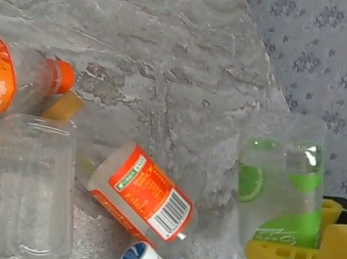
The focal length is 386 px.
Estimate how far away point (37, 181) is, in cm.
25.4
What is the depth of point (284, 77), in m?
0.730
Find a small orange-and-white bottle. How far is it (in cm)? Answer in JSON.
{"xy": [140, 195], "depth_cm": 31.0}
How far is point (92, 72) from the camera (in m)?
0.397
